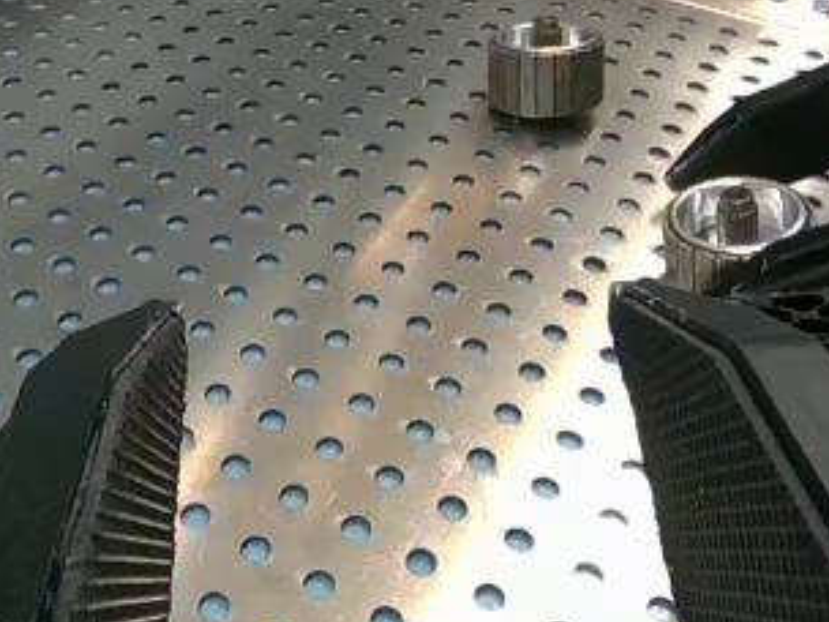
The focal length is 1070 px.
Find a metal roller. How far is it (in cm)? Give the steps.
Position in the image: (549, 64)
Endpoints: (489, 68), (604, 68)
Span in pixels = 604 − 489 = 115 px
True span ≈ 3.6 cm
Distance = focal length × true span ÷ span in pixels = 1070 × 3.6 ÷ 115 = 33.5 cm
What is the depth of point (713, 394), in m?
0.082
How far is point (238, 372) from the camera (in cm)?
25.7
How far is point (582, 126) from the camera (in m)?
0.336
